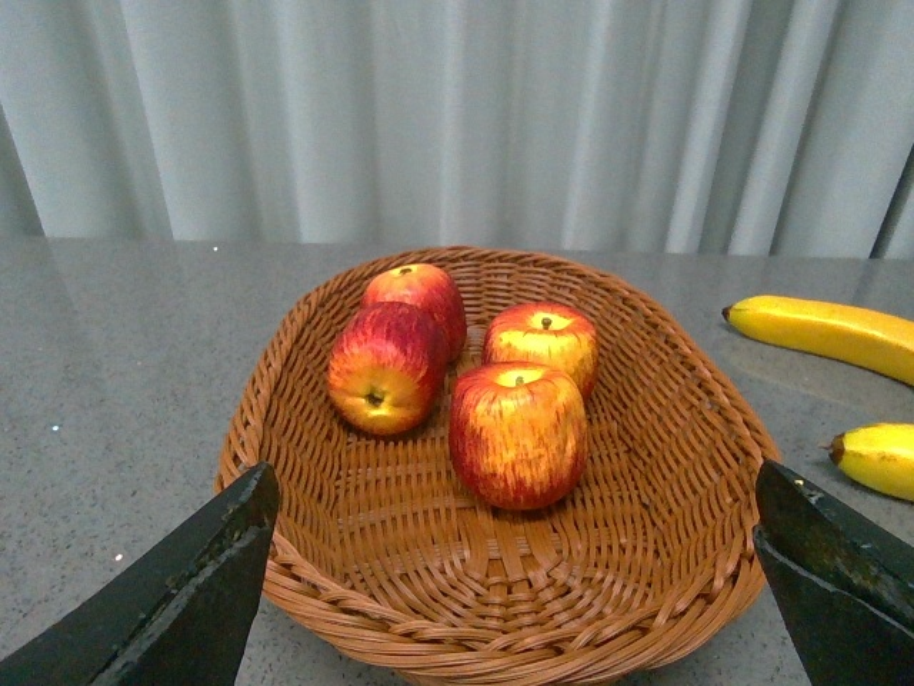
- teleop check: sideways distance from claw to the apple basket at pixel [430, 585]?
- left 0.8 in
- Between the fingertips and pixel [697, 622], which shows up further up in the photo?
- the fingertips
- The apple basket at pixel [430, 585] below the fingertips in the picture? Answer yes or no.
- yes
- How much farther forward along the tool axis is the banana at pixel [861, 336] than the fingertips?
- 11.6 in
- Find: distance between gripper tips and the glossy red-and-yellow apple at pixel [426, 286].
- 10.6 in
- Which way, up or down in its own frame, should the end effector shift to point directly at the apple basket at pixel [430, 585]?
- down
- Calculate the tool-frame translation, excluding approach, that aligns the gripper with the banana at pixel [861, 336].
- right 11.6 in; down 5.2 in
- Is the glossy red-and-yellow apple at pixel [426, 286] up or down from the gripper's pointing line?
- down
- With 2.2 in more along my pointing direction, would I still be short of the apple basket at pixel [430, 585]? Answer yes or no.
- yes
